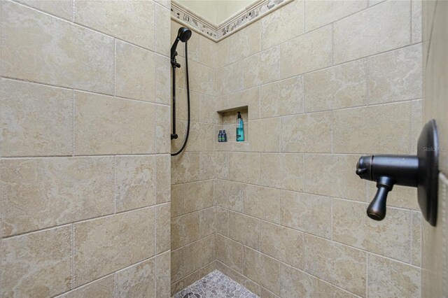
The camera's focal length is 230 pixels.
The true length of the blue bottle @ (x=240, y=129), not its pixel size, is 19 cm.
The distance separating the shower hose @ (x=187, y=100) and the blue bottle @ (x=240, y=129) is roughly 39 cm.
